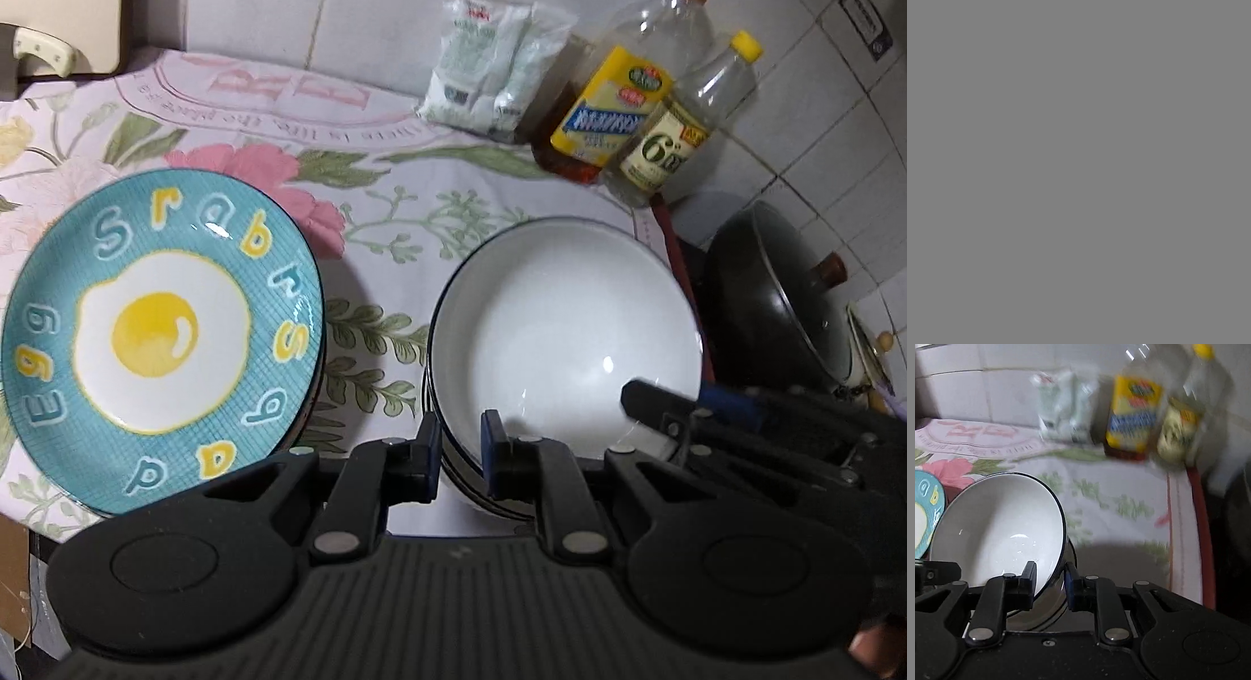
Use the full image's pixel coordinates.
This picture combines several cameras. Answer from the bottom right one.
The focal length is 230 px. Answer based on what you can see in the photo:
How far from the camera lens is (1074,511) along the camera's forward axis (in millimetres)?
336

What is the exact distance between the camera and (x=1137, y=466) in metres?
0.410

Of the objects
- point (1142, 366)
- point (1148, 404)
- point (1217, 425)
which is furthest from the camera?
point (1217, 425)

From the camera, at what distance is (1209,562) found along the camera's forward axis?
1.009 feet

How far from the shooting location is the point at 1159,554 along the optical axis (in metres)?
0.311

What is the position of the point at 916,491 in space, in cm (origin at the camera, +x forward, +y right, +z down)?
(28.9, -25.6, -3.4)

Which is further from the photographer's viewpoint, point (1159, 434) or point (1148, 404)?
point (1159, 434)

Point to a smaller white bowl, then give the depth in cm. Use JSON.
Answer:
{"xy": [1003, 528], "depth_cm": 18.5}

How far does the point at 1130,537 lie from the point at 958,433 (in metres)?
0.404

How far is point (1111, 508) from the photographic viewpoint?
1.142ft

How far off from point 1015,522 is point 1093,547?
0.147m

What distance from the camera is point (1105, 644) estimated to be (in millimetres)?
55

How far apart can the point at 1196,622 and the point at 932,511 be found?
327 millimetres

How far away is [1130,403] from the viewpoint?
32.2 cm

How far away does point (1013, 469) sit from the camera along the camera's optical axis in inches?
14.66

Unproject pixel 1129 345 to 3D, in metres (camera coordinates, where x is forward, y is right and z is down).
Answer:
(0.295, 0.085, -0.265)

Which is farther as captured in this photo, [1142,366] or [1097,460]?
[1097,460]

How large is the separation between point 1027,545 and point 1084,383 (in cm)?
29.7
